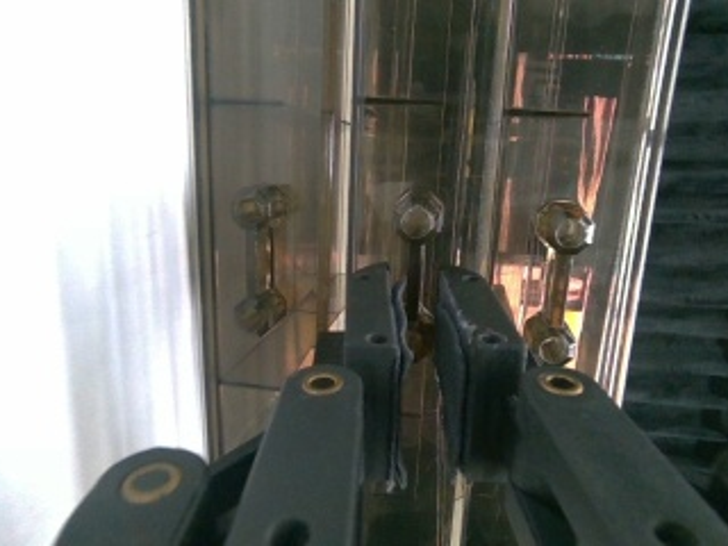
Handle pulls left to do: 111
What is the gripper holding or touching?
Possibly the middle handle, between its fingers
Please estimate how far the point at <485, 94> lies from the point at <240, 412>. Report lengths in cm.
It comes to 9.5 centimeters.
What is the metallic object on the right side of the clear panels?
It is a shiny, brass-coloured handle with rounded, faceted ends.
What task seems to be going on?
Reaching for a handle
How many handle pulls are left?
There are 111 handle pulls left to do.
How far away from the viewer does the drawer handle at pixel <415, 267> sit (cm)?
About 9.8 centimeters.
